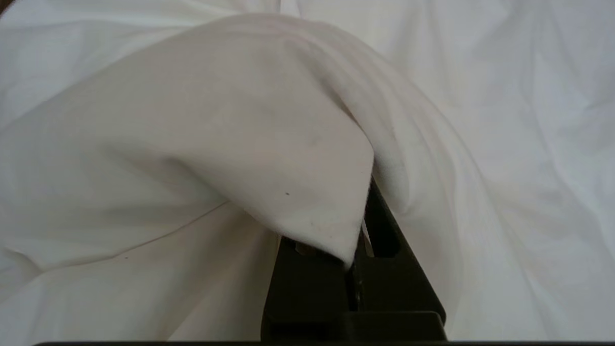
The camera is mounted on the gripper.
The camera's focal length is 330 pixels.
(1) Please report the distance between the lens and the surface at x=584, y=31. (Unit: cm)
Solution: Maybe 28.5 cm.
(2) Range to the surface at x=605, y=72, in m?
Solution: 0.270 m from the camera.
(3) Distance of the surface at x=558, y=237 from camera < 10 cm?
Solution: No
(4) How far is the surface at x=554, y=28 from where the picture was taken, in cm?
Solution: That's 28.4 cm.
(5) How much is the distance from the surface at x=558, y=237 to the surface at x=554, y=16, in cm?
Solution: About 20.8 cm apart.
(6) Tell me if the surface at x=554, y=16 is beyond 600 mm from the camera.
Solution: No
